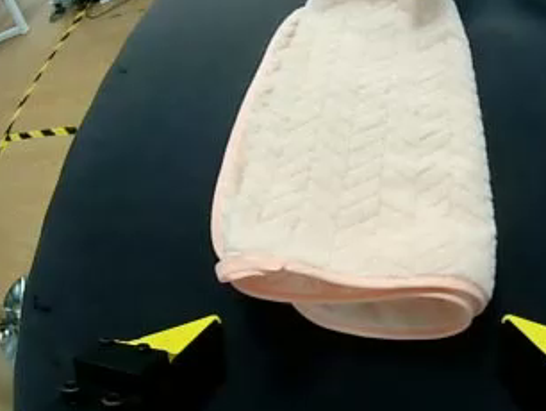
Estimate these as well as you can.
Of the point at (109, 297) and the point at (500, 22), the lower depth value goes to the point at (109, 297).
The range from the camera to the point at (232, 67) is 37.3 cm.
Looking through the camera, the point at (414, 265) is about 19.1 cm away.
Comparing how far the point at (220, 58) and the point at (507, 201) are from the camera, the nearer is the point at (507, 201).
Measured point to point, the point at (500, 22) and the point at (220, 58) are 34.0 cm apart.
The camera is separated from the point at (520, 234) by 24.0 cm.
